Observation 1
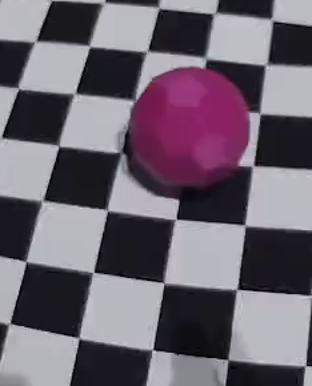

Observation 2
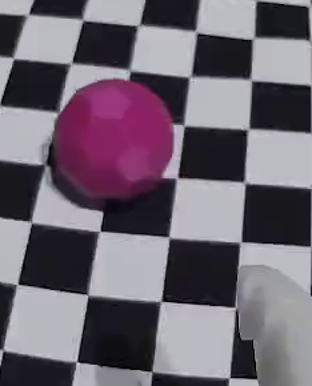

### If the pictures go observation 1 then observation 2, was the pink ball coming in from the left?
no

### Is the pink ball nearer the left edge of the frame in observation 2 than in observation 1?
yes

